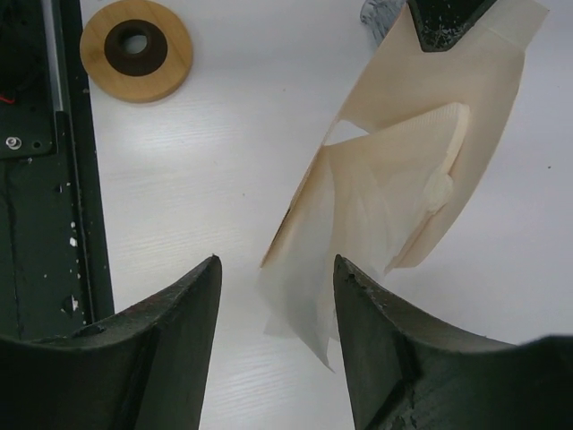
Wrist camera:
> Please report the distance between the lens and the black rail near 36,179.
Roughly 36.9 centimetres.
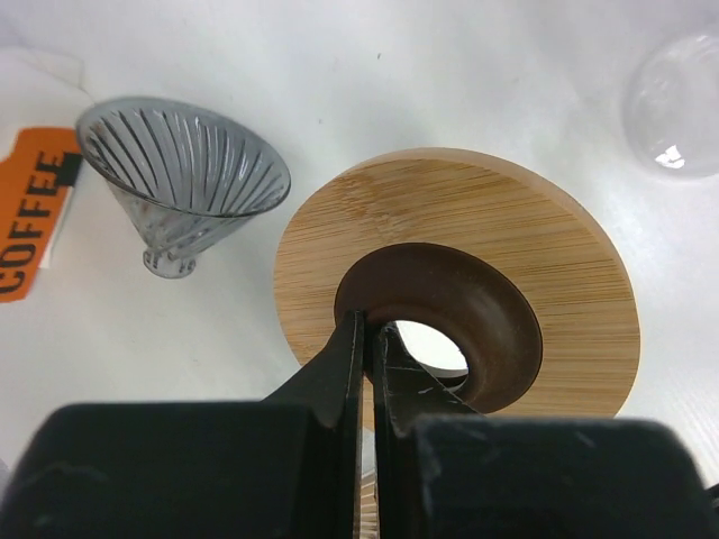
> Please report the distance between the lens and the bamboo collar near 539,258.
Roughly 11.9 centimetres.
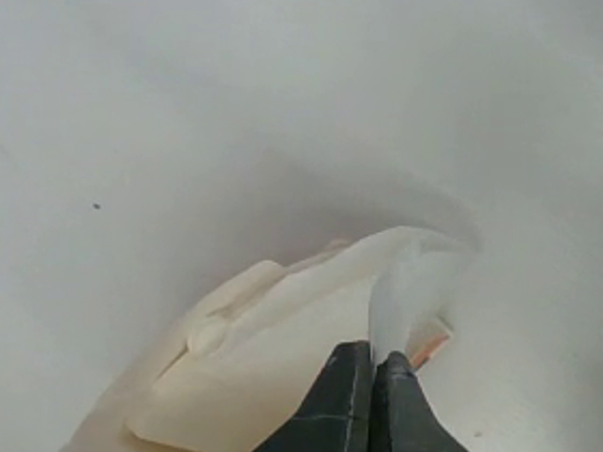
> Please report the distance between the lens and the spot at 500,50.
Roughly 41.9 centimetres.
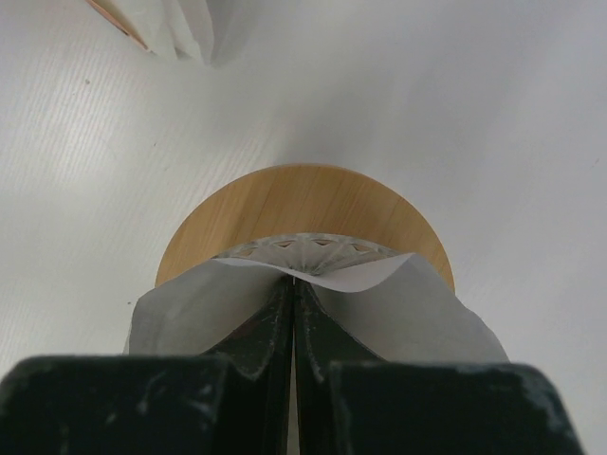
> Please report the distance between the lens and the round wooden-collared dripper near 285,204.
Roughly 13.6 centimetres.
